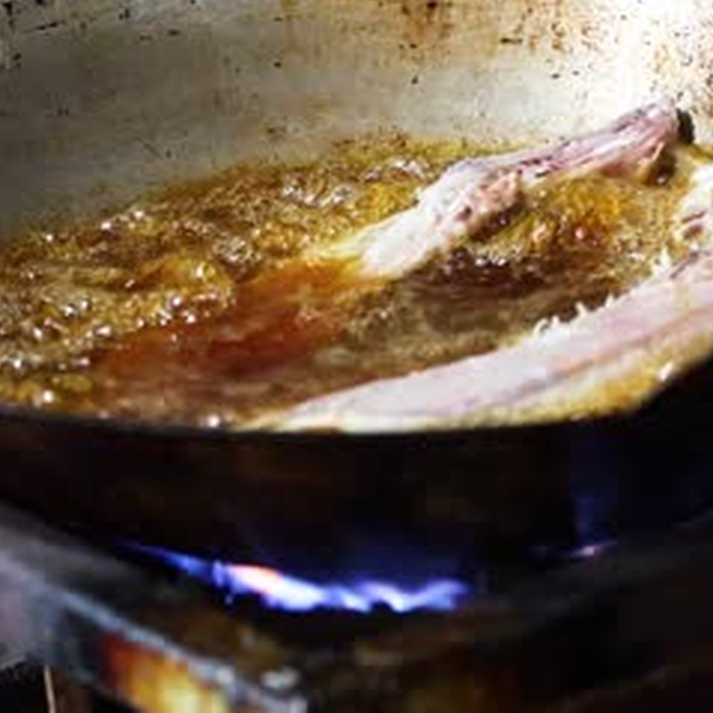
* **more remote of the spot at (508, 252) and the spot at (311, 505):** spot at (508, 252)
* **the piece of meat near (377, 261) range from camera (mm):** 942
* **the spot at (296, 290) depth (mm):** 933
* **the spot at (287, 222) distance to camera (mm):** 998
* **dist the spot at (311, 505) to the piece of meat near (377, 261) (mm):** 218
* **dist the spot at (287, 222) to the spot at (296, 290) (mm):** 69
